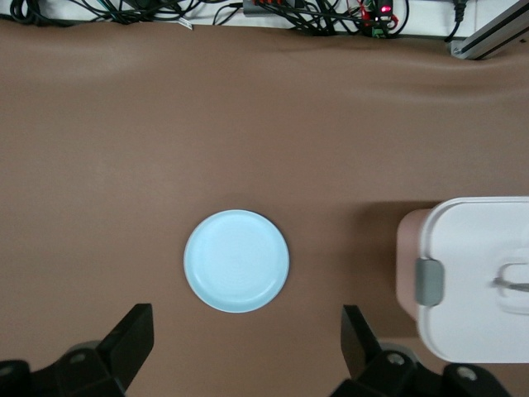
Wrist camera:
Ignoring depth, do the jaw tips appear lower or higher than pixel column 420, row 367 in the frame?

In the frame, the jaw tips appear higher than pixel column 420, row 367.

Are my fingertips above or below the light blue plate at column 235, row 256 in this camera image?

In the camera image, the fingertips are below the light blue plate at column 235, row 256.

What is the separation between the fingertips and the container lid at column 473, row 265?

Looks like 41 centimetres.

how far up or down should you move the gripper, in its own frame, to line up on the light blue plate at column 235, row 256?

Move the gripper 8 centimetres down.

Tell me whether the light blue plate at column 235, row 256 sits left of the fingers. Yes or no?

Yes.

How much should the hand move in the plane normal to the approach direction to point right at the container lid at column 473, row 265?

It's 30 centimetres right and 5 centimetres down.

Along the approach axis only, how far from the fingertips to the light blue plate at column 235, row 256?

Approx. 42 centimetres.

